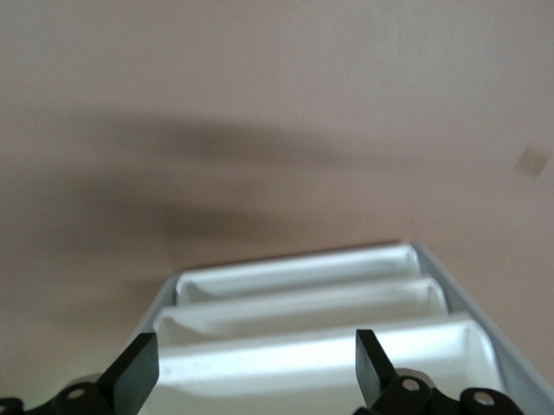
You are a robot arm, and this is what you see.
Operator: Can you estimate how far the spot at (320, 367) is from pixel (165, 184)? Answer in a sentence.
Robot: From pixel (165, 184) to the spot at (320, 367) it is 23.4 cm.
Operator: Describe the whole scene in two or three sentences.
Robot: A grey-edged container with long white compartments sits on a plain brownish-beige surface, and no items can be seen inside it. Two black gripper fingers reach in from the bottom of the view. Soft, blurry shadows fall across the surface beyond the container.
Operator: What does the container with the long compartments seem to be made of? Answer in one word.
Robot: Plastic
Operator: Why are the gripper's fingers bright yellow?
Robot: They aren't yellow; they're black.
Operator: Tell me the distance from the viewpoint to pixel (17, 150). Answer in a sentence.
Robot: From where the picture was taken, pixel (17, 150) is about 34.0 cm away.
